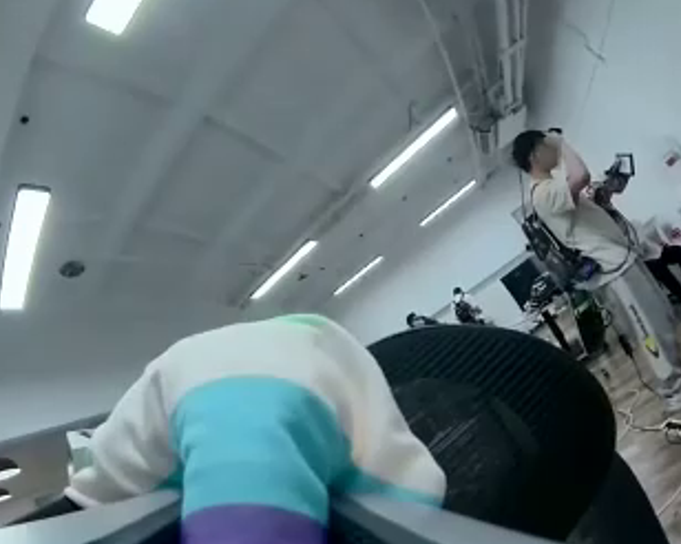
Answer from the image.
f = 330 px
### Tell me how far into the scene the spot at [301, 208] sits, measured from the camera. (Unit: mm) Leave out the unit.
4681

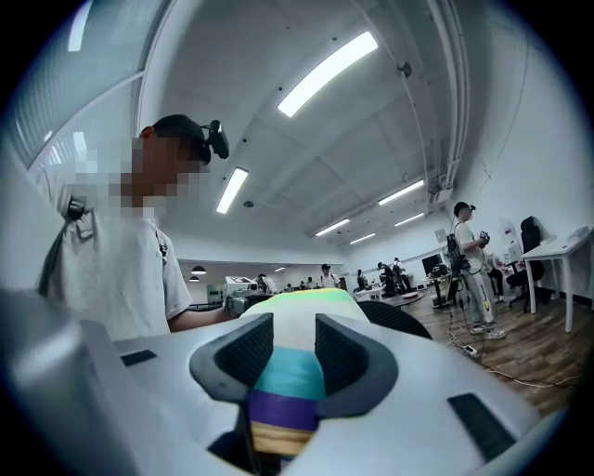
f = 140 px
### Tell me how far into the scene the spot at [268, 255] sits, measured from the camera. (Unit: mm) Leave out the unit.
4363

